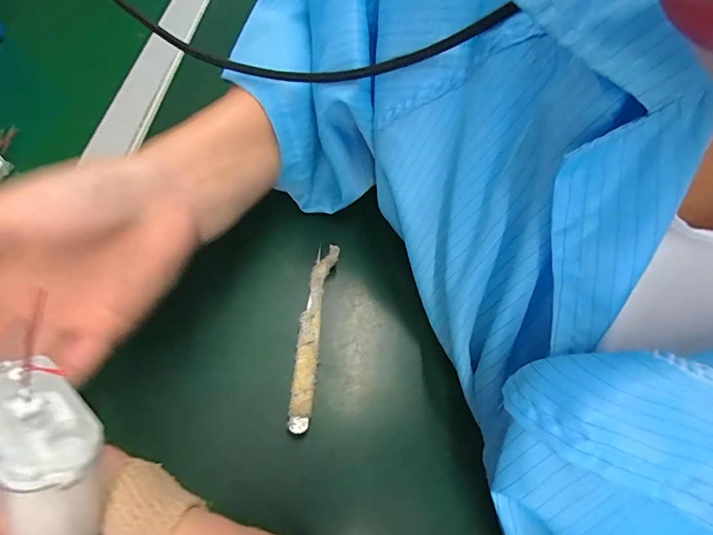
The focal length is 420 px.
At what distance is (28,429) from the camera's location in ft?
0.334

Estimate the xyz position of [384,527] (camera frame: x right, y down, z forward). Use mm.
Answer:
(20, 189, 307)

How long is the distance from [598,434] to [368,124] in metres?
0.196

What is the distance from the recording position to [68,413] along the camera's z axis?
10.8cm

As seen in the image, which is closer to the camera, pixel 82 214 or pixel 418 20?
pixel 82 214

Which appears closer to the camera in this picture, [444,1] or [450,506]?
[444,1]

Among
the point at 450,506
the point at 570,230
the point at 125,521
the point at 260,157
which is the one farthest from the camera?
the point at 450,506

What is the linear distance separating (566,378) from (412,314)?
14.8 centimetres

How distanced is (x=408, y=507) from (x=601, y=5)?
0.322m

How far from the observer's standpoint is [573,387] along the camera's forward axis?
0.137 metres

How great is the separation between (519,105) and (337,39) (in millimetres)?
115

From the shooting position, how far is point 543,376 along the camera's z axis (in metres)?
0.148

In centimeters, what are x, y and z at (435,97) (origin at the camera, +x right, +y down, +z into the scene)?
(4.2, -9.1, 22.6)

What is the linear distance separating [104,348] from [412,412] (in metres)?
0.252

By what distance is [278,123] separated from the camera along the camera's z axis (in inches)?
10.23

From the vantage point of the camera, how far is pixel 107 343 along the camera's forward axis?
0.205 metres

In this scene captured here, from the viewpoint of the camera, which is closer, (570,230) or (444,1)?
(570,230)

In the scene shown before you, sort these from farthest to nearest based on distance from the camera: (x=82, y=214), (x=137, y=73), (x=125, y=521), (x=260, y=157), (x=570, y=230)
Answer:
(x=137, y=73) > (x=260, y=157) > (x=82, y=214) > (x=570, y=230) > (x=125, y=521)

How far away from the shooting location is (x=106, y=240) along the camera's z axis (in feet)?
0.620

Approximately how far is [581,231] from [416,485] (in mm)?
259

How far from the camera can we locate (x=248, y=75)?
0.262m

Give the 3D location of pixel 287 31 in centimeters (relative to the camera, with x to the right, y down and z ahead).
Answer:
(-4.9, -16.7, 30.0)

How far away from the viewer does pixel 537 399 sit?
14.7 cm
